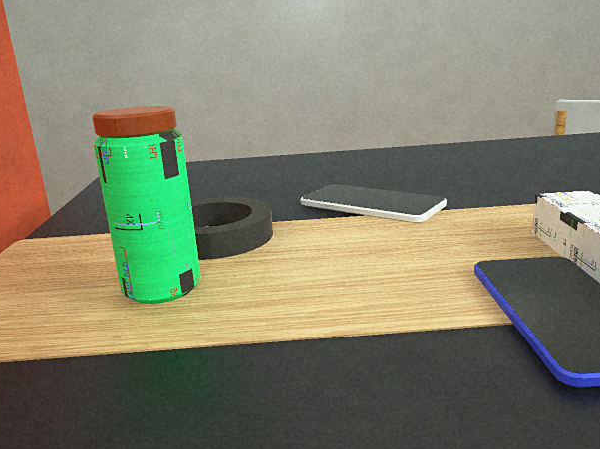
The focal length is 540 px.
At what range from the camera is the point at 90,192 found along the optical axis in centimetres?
72.6

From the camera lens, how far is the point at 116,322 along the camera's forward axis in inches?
14.64

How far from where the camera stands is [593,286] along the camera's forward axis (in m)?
0.362

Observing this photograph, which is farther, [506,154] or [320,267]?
[506,154]

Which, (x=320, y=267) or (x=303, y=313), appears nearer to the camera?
(x=303, y=313)

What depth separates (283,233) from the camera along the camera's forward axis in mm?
522

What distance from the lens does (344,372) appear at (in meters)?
0.302

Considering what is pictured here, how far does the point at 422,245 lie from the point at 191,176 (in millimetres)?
413

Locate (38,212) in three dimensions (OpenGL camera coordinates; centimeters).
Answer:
(-41.4, 1.9, -85.6)

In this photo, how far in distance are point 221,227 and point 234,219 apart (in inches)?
3.10

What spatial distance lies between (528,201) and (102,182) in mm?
432

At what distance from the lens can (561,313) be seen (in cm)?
33.1

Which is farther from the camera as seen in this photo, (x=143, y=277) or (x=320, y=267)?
(x=320, y=267)

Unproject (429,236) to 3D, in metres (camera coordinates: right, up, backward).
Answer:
(0.118, -0.011, -0.492)

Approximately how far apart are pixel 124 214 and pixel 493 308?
257 millimetres

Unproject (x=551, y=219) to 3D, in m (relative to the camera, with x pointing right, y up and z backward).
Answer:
(0.208, 0.004, -0.445)

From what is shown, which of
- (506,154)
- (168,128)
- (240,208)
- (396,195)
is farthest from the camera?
(506,154)

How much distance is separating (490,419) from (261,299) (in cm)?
18.4

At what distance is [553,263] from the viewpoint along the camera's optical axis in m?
0.400

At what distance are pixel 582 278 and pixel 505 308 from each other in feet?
0.235

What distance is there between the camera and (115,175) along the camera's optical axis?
36.0 centimetres

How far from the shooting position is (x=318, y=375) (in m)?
0.301

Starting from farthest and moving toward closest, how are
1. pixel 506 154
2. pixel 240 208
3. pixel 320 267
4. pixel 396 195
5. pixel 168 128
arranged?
pixel 506 154 > pixel 396 195 > pixel 240 208 > pixel 320 267 > pixel 168 128
